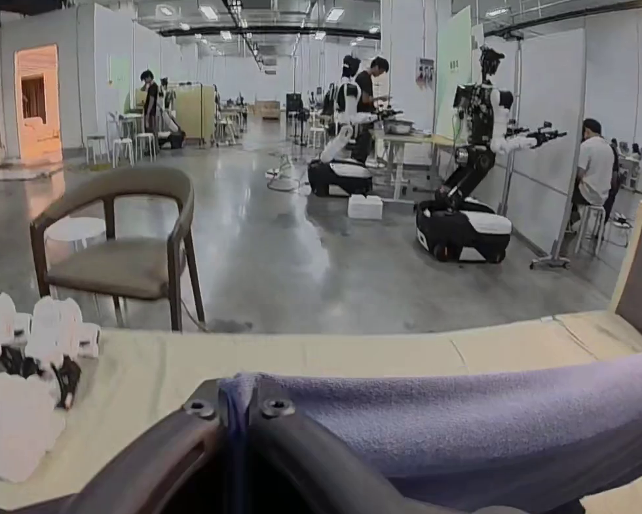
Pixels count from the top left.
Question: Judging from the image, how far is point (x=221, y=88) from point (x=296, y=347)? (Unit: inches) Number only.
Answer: 283.6

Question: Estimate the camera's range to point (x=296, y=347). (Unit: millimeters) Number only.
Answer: 890

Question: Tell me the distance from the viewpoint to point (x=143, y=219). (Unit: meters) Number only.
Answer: 3.136

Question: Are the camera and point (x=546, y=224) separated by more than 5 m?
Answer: no

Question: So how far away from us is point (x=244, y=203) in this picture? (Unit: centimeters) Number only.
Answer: 371.3

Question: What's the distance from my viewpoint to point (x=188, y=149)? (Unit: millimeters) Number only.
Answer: 6561

